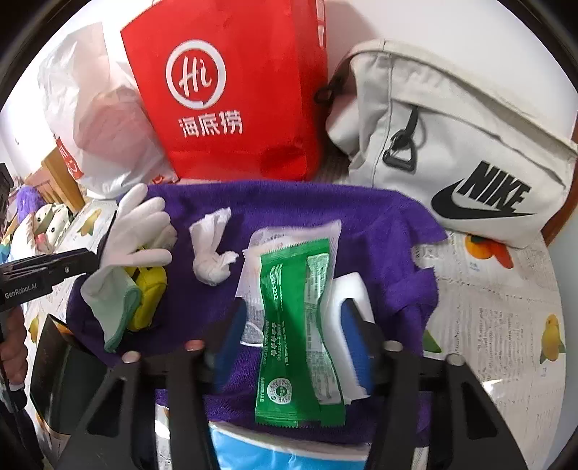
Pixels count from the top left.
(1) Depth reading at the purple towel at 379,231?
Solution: Looking through the camera, the purple towel at 379,231 is about 18.6 cm away.
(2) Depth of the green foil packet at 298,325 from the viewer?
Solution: The estimated depth of the green foil packet at 298,325 from the camera is 12.6 cm.
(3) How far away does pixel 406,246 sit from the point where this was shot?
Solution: From where the picture was taken, pixel 406,246 is about 16.1 cm away.
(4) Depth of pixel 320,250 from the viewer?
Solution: Along the camera's viewing axis, pixel 320,250 is 15.2 cm out.
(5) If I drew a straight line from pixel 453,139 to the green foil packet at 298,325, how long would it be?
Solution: The straight-line distance between pixel 453,139 and the green foil packet at 298,325 is 19.7 cm.
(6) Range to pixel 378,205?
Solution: The range from the camera to pixel 378,205 is 19.7 cm.
